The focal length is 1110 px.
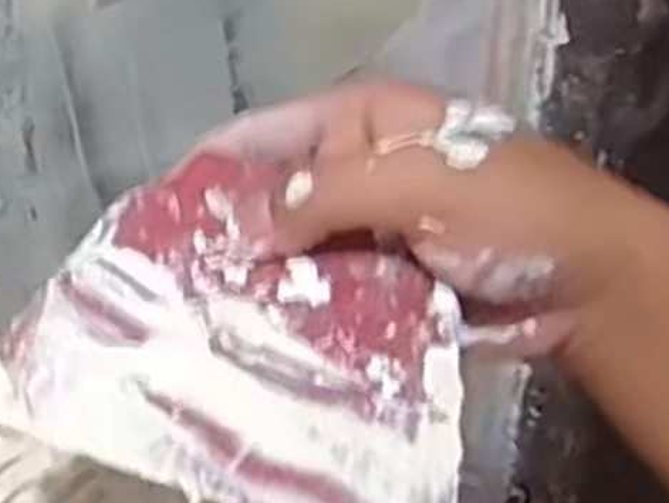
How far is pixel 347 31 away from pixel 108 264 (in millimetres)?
235

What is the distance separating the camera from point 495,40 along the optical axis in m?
0.580

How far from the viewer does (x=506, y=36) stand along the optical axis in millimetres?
584

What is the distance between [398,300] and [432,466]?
0.050 meters

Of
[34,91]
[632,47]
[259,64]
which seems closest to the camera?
[34,91]

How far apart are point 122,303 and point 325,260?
0.059 metres

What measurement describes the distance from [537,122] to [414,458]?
0.375m

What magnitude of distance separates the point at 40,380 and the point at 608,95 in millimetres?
388

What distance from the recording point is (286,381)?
0.297 m

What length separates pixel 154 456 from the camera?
278 mm

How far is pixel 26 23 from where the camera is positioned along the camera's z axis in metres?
0.408

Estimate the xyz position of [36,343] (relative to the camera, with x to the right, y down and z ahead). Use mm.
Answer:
(-80, 25, 291)

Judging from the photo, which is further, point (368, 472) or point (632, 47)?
point (632, 47)

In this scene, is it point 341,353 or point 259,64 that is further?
point 259,64

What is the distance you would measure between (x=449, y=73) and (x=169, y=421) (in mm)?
325

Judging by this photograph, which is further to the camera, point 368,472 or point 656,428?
point 656,428

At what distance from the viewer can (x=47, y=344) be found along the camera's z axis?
0.292m

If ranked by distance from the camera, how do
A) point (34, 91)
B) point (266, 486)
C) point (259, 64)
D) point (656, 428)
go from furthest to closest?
1. point (259, 64)
2. point (34, 91)
3. point (656, 428)
4. point (266, 486)

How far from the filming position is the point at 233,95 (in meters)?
0.487

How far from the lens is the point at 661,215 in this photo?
1.087ft

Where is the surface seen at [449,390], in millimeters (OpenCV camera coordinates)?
(31, 37, 302)

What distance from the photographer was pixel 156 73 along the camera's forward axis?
18.01 inches

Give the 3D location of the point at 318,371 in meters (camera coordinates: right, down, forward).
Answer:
(-0.004, 0.032, 0.300)
